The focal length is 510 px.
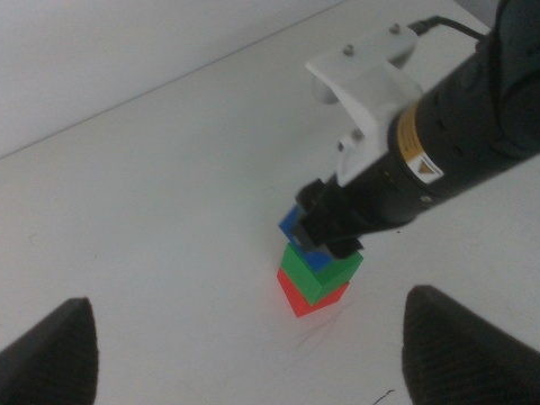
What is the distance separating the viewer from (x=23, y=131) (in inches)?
23.48

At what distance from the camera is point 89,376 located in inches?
4.34

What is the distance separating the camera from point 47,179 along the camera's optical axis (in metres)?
0.612

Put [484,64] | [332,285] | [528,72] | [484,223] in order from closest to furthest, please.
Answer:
[528,72] → [484,64] → [332,285] → [484,223]

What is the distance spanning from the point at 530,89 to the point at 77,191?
1.719 ft

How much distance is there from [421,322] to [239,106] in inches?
24.09

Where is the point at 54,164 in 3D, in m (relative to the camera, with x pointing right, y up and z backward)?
(-0.268, 0.047, -0.623)

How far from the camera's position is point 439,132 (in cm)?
25.3

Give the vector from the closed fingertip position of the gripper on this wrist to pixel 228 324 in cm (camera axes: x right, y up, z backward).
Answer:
(-4.0, -9.8, -40.9)

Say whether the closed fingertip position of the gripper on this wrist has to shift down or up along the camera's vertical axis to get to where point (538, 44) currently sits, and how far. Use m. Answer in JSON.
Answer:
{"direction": "up", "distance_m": 0.091}

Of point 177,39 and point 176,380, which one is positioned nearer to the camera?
point 176,380

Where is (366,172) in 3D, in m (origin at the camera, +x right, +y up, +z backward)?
(0.056, 0.017, -0.302)

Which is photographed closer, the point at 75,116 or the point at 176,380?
the point at 176,380

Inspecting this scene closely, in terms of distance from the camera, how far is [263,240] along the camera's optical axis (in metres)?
0.586

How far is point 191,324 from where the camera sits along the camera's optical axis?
0.526 metres

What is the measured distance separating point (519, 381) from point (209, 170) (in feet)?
1.883

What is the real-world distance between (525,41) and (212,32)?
1.703 feet

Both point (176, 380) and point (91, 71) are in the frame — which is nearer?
point (176, 380)

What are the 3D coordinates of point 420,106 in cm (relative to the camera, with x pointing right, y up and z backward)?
(7.8, 5.0, -27.0)

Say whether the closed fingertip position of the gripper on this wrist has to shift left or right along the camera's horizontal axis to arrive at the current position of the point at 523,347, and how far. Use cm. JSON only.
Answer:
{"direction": "right", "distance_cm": 4.6}

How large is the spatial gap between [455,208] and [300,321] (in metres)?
0.239

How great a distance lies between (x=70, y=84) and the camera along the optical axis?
1.923 ft

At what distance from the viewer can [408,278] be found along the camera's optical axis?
1.862 ft

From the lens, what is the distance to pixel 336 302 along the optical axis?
1.797 feet

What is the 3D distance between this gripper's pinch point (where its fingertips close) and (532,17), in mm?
176

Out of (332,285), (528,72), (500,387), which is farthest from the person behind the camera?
(332,285)

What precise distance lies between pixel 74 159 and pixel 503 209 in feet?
1.728
